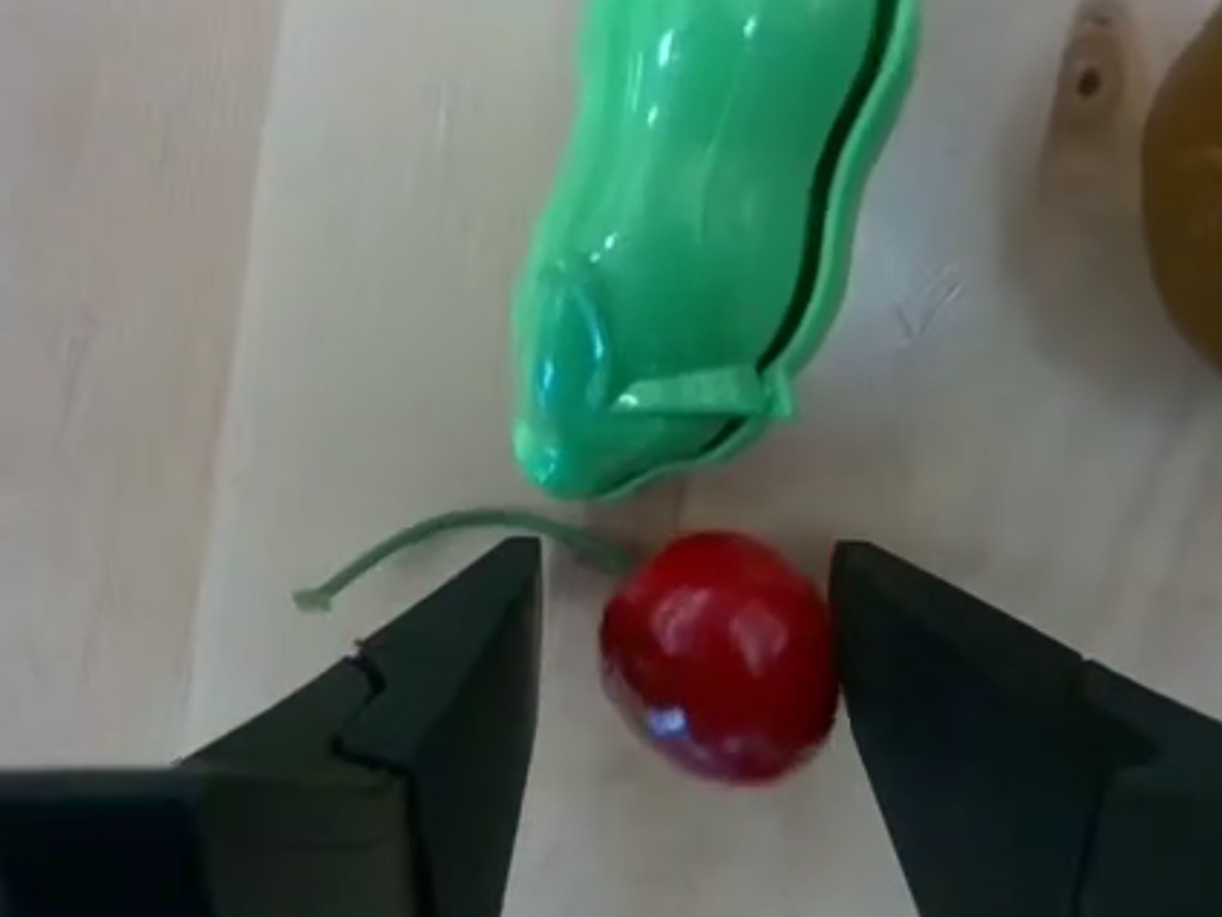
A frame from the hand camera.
Query: Does the small red cherry measure less than 1 cm from side to side? Answer yes or no.
Result: No
Query: What's the range from the camera to the small red cherry? Use a full sentence.
Result: The distance from the camera to the small red cherry comes out to 9.6 cm.
Query: What distance separates the small red cherry seen at (x=719, y=653) from the green pea pod seen at (x=727, y=177)? Use a full sentence.
Result: The estimated distance from the green pea pod to the small red cherry is 4.7 cm.
